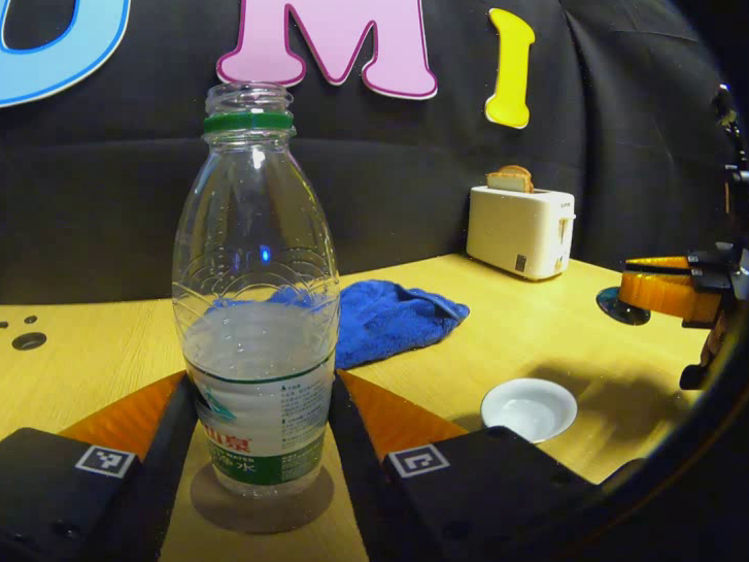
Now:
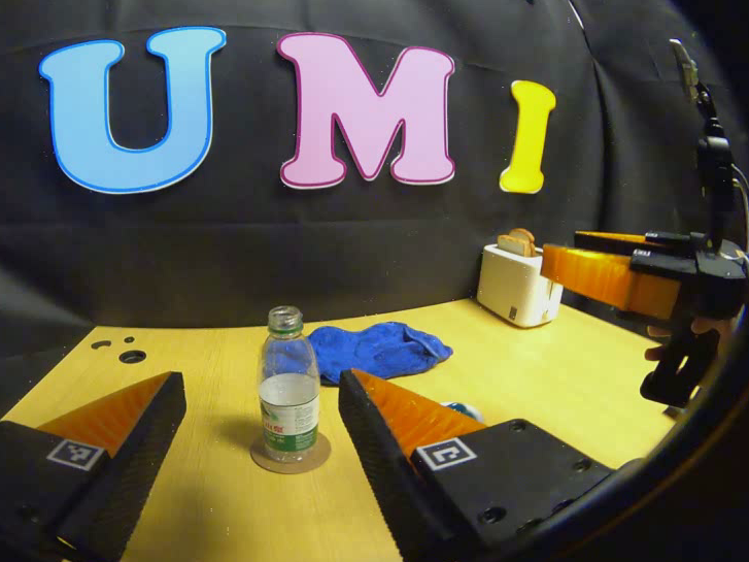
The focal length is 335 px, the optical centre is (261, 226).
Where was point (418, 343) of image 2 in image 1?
[426, 301]
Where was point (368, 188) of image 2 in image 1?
[334, 95]
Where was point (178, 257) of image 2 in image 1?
[79, 196]
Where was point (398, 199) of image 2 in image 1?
[371, 115]
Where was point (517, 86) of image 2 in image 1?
[496, 13]
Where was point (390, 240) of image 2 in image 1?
[365, 171]
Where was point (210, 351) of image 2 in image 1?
[131, 330]
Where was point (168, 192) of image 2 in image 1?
[66, 98]
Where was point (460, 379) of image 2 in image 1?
[484, 346]
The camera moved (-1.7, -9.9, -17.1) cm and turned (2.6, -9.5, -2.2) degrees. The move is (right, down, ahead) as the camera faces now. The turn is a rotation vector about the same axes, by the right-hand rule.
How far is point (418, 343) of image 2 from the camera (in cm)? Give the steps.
In image 1: (426, 301)
Lens distortion: too large to triangulate
Depth by eye ≈ 48.3 cm
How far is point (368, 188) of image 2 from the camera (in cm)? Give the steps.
In image 1: (334, 95)
Lens distortion: too large to triangulate
Depth by eye ≈ 58.0 cm
